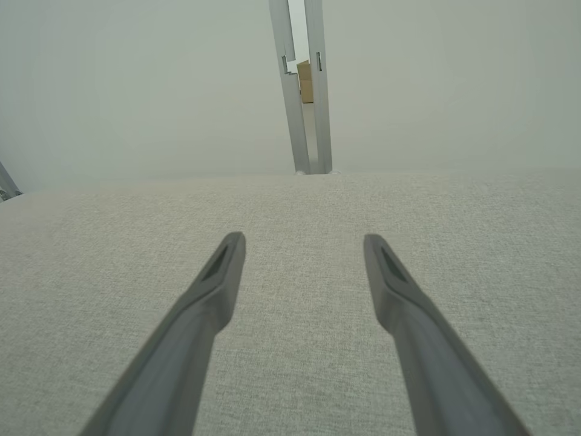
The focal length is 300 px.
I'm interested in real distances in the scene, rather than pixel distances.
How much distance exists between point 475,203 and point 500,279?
11.9 cm

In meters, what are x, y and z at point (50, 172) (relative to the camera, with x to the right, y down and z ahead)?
(-0.740, -0.141, 0.905)

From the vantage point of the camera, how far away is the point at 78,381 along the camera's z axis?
0.205 metres

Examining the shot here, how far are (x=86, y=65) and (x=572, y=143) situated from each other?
1124 millimetres

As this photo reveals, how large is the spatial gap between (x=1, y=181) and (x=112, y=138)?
47.7 cm

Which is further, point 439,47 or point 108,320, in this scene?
point 439,47

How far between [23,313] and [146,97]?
1.999 feet

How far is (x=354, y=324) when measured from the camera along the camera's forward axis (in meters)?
0.210

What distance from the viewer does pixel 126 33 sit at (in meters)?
0.653

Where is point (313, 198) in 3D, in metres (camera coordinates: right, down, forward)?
(0.028, -0.023, 0.365)

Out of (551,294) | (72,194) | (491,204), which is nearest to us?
(551,294)

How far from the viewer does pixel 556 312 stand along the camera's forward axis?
7.79 inches

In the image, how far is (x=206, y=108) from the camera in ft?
2.352

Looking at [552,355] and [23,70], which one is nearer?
[552,355]

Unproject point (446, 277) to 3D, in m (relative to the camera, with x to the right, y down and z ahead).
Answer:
(0.124, 0.047, 0.234)

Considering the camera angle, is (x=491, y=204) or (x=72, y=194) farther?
(x=72, y=194)

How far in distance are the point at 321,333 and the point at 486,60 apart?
0.632 meters

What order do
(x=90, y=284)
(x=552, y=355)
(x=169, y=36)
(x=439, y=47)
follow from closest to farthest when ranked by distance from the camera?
1. (x=552, y=355)
2. (x=90, y=284)
3. (x=439, y=47)
4. (x=169, y=36)

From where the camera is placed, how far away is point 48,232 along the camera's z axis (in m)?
0.384

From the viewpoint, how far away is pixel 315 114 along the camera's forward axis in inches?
26.79

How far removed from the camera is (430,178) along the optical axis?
38.9 cm

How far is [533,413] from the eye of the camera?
6.03 inches

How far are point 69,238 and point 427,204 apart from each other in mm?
425
